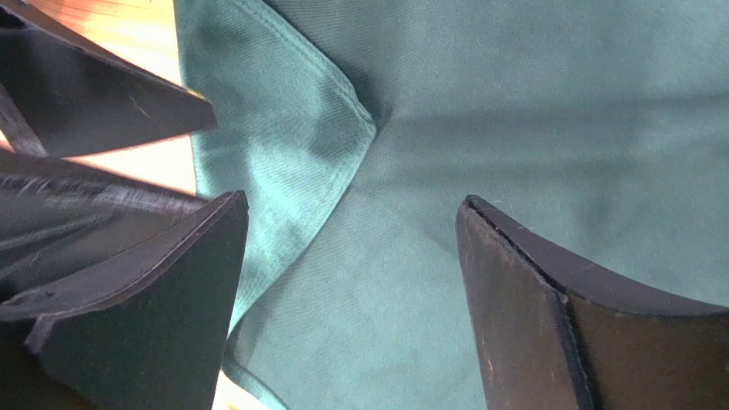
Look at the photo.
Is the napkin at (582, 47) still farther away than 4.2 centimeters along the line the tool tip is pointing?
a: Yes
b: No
a: Yes
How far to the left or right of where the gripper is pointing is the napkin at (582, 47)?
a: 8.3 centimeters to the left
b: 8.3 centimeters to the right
b: 8.3 centimeters to the right
